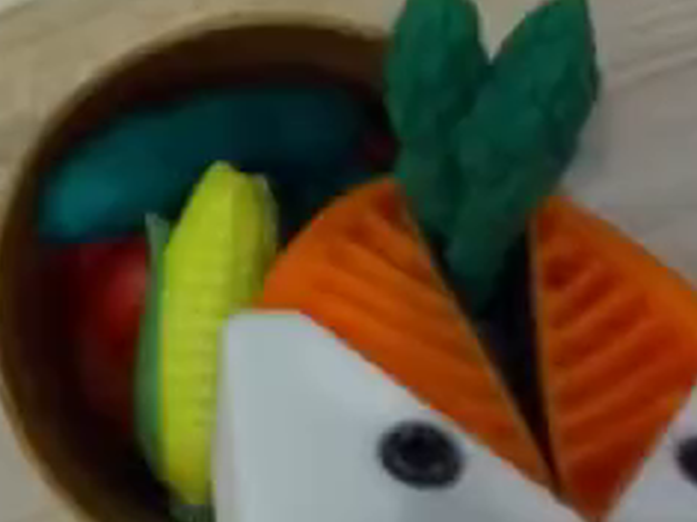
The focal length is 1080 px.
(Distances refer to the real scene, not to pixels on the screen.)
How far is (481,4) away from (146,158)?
15.5 centimetres

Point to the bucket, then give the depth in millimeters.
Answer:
[60, 312], 289 millimeters

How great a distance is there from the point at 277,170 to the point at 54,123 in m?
0.061

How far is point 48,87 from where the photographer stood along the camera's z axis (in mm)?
367

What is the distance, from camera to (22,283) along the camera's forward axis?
27.2 centimetres

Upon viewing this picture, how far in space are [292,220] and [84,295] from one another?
0.197 feet

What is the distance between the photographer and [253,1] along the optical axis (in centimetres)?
37.6

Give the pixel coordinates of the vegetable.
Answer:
(490, 90)

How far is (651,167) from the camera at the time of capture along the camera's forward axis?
0.373 metres

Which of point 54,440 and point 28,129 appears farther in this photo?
point 28,129

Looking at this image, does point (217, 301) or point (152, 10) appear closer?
point (217, 301)

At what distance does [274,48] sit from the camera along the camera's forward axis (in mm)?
292

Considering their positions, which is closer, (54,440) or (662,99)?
(54,440)

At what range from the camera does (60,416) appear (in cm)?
27.7

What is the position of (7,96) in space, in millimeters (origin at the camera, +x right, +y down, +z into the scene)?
(-119, -58, 365)

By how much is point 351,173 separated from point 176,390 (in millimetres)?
80

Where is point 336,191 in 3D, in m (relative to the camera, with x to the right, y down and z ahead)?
(-0.004, -0.019, 0.298)

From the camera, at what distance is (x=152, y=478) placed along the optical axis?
0.942 ft

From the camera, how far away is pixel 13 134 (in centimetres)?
36.3
